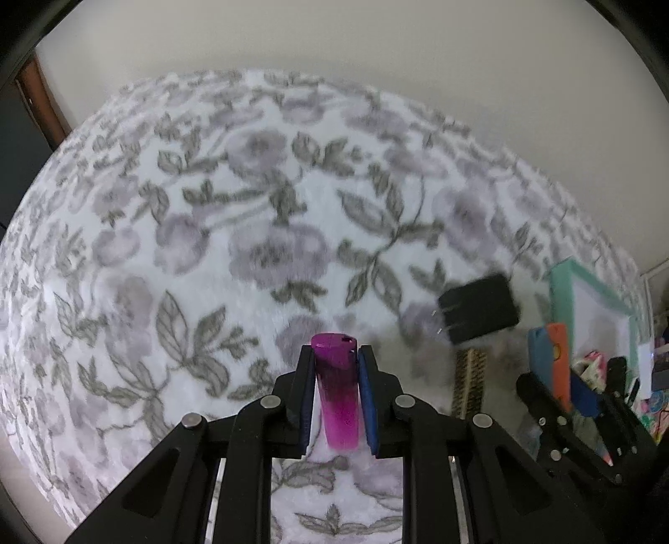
1. Which sits in front relative to the camera, the floral blanket located at [200, 233] or the magenta lighter located at [336, 394]?
magenta lighter
2. Which sits in front relative to the camera, the spot at pixel [501, 399] or the spot at pixel [450, 190]?
spot at pixel [501, 399]
3. Which sits in front relative to the camera, the spot at pixel [177, 433] or the spot at pixel [142, 382]?
spot at pixel [177, 433]
4. Which sits in front relative to the camera, the spot at pixel [493, 236] or the spot at pixel [387, 327]?
spot at pixel [387, 327]
5. Give the depth of the spot at pixel [386, 503] relative to the camera. Report lengths in millimetres.
129
6. Tell me how far it is between the magenta lighter located at [336, 394] and the floral blanket located at [200, 233]. Report lengths in millimetres.
157
